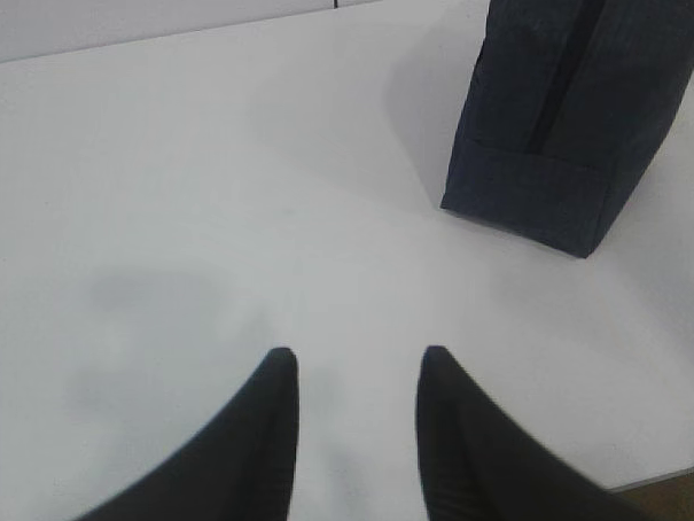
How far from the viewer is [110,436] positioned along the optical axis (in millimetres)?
379

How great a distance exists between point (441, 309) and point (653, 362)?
14.5 centimetres

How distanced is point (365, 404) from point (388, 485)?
5.3cm

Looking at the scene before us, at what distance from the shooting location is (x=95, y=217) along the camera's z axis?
497 mm

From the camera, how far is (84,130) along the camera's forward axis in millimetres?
568

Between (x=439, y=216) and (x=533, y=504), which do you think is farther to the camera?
(x=439, y=216)

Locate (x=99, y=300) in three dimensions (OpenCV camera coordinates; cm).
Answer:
(-19.3, 3.1, 44.4)

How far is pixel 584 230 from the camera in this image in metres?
0.424

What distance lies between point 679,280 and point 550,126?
161 mm

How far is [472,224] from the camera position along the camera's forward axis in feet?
1.537

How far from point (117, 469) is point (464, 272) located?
0.277 meters

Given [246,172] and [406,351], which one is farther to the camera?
[246,172]

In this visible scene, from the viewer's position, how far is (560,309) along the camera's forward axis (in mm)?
416

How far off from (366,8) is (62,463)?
57.0 centimetres

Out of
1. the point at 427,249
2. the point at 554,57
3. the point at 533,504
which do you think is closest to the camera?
the point at 533,504

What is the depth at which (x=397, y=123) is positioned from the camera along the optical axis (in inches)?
21.59

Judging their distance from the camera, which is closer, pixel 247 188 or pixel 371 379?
pixel 371 379

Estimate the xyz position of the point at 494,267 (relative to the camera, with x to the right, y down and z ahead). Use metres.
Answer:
(0.115, 0.006, 0.441)

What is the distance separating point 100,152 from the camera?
548 millimetres

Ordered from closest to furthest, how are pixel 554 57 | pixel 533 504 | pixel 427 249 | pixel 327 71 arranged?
1. pixel 533 504
2. pixel 554 57
3. pixel 427 249
4. pixel 327 71

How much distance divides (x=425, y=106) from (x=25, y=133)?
1.323 ft

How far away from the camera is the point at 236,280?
0.448 meters

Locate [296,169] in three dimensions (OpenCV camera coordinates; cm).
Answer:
(-4.7, -8.5, 51.9)
